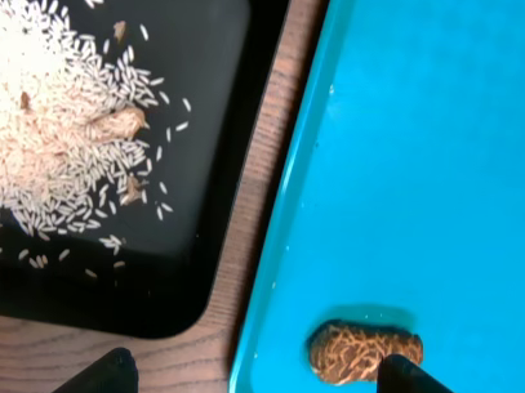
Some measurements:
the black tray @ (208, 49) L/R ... left
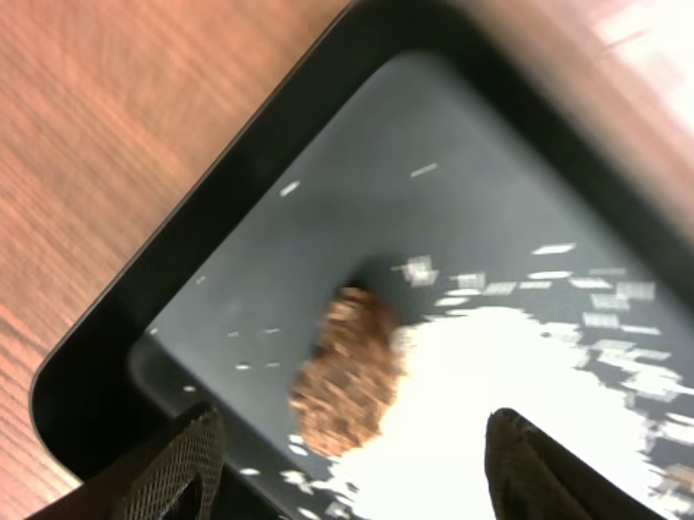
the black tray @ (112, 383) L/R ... left
